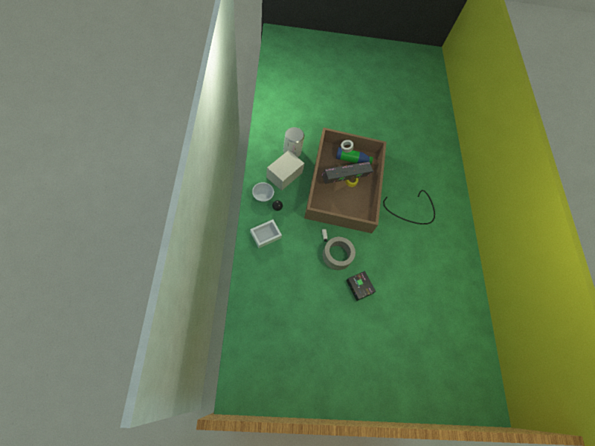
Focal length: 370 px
Going straight from the bowl near (262,192) to the box near (346,172) covers 33 cm.
The box near (346,172) sits 139 cm from the camera.
Along the camera's viewing axis, the bowl near (262,192) is 139 cm out.
The camera sees the point at (289,160) at a depth of 138 cm.
Judging by eye, the point at (363,73) is 172 cm from the camera.
Comparing the point at (583,381) and the point at (385,166), the smaller distance from the camera belongs to the point at (583,381).
distance from the point at (363,73) to the point at (242,137) is roughly 111 cm
In this image, the depth of the point at (334,185) is roughly 144 cm.
